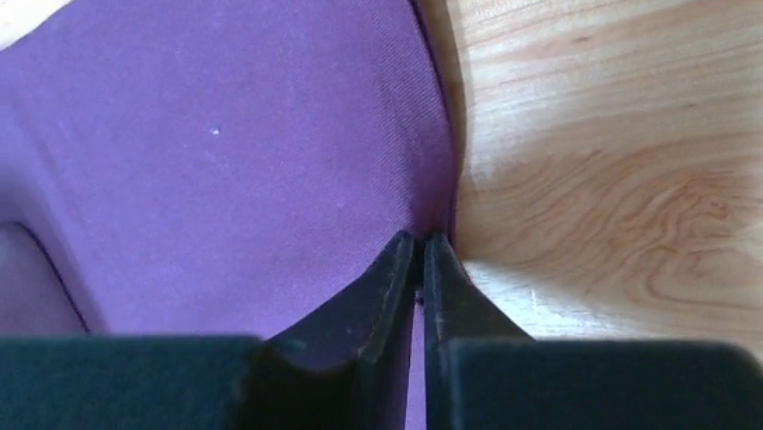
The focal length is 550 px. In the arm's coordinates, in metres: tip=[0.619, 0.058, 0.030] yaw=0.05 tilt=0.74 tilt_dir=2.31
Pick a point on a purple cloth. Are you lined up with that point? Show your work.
Purple cloth: pixel (226, 129)
Going straight down, the gripper lands at: (426, 241)
Gap right in the image: about -0.073 m
Gap up in the image: about 0.025 m
Image right, in the arm's axes = (cos(yaw), sin(yaw)) = (cos(0.05), sin(0.05)) = (0.999, 0.050)
Image up, in the arm's axes = (-sin(yaw), cos(yaw)) = (-0.050, 0.999)
Move = gap right * image right + gap up * image up = -0.073 * (0.999, 0.050) + 0.025 * (-0.050, 0.999) = (-0.074, 0.021) m
Target = tip + move = (0.619, 0.058) + (-0.074, 0.021) = (0.545, 0.079) m
Length of the move = sqrt((-0.074)^2 + 0.021^2) = 0.077 m
Lined up (within 0.02 m)? 0.077 >= 0.02, so no
